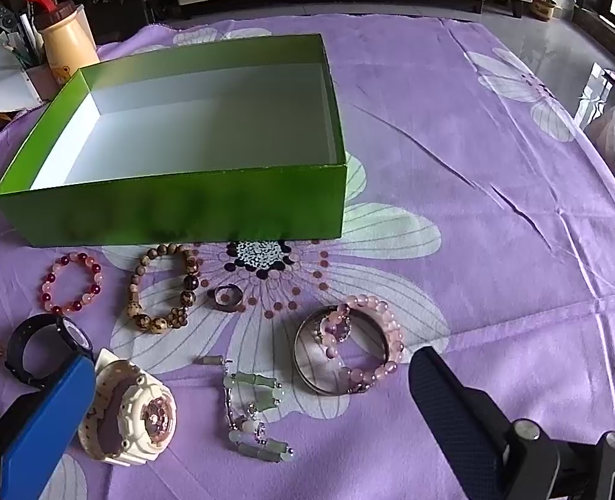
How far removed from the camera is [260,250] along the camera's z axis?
0.275 metres

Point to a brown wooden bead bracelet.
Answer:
[163,297]

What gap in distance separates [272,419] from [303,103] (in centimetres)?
30.7

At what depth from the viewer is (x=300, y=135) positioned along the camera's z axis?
1.130 feet

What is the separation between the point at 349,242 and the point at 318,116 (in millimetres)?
155

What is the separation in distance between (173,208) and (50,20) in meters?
0.357

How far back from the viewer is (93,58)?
40.8 centimetres

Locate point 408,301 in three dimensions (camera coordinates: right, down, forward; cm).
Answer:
(7.0, 3.5, 24.9)

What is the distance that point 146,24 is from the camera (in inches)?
56.67

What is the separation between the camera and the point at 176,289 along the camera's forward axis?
257 mm

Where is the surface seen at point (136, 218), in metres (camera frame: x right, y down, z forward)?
(-0.122, -0.023, 0.249)

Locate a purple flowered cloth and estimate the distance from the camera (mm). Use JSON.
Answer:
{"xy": [503, 246], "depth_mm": 273}

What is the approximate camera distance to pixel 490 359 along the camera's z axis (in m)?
0.222

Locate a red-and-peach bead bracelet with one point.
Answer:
(72,280)

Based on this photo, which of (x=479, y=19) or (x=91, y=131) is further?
(x=479, y=19)

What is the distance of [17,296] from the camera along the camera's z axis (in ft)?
0.816

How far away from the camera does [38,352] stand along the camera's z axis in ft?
0.728

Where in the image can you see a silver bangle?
[315, 358]

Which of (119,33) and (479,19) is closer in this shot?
(119,33)

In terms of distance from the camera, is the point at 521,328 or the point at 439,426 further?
the point at 521,328

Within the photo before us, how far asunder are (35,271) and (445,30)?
0.660m

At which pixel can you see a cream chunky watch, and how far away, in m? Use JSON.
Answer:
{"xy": [133, 413], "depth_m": 0.168}

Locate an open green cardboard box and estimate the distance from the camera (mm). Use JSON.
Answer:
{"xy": [175, 209], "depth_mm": 244}
